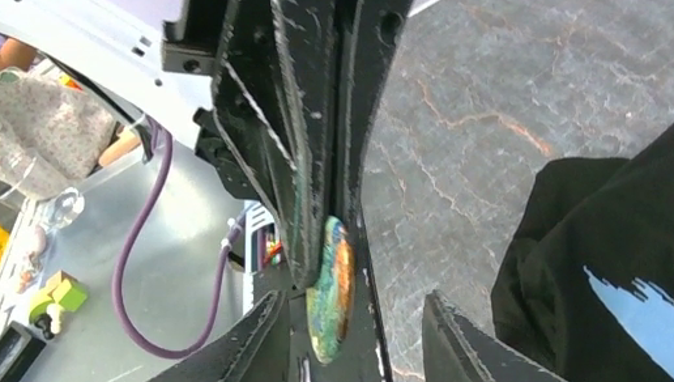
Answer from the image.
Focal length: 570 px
**Determine whether the spot at pixel (32, 243) is positioned farther from the camera than the spot at pixel (388, 292). Write 1 for yes and 0 for no.**
1

**Find the depth of the spot at pixel (124, 13). [cm]**
43.9

**What depth does the camera see the spot at pixel (196, 9) at? [cm]**
19.7

**Find the depth of the spot at pixel (327, 174). [cm]**
16.9

**quick q: the spot at pixel (580, 147) farther from cam than the spot at pixel (448, 152)? Write 1 for yes and 0 for no.**
0

